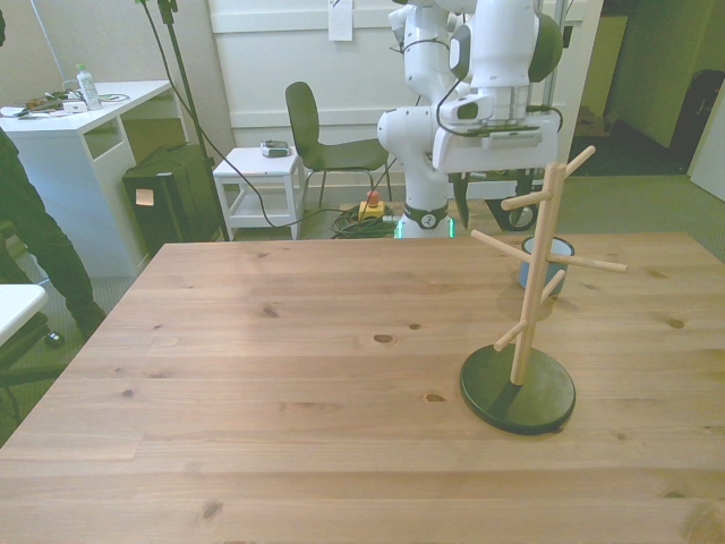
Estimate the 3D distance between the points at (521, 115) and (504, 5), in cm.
14.9
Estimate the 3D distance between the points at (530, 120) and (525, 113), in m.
0.025
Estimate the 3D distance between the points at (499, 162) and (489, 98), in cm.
10.5
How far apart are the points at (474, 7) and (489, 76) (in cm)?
28.6
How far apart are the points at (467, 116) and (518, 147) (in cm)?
10.5
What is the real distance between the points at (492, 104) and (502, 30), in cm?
9.7
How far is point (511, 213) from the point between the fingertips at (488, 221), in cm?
4.1
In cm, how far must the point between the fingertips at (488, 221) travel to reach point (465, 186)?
8.4
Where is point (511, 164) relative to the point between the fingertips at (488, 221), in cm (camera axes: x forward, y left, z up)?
-5.6, -2.0, 8.5
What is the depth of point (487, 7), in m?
0.613
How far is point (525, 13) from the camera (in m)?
0.601
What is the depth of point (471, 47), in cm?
66.9
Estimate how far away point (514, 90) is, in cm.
63.8
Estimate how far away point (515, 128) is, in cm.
68.2
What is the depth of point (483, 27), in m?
0.624
